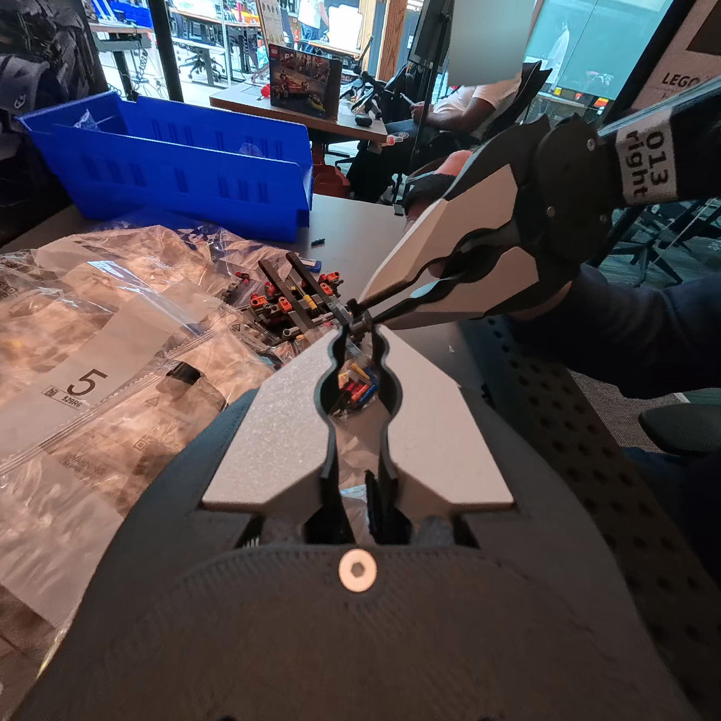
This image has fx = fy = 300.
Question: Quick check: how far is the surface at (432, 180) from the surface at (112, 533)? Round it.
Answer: about 25 cm

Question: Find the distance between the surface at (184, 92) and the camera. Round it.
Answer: about 393 cm

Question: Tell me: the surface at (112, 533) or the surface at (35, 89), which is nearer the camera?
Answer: the surface at (112, 533)

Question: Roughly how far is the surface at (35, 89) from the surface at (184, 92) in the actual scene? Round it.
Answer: about 516 cm

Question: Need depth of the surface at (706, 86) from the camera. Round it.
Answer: about 12 cm

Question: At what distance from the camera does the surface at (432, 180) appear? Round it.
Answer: about 17 cm

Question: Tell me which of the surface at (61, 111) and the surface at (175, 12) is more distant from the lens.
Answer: the surface at (175, 12)

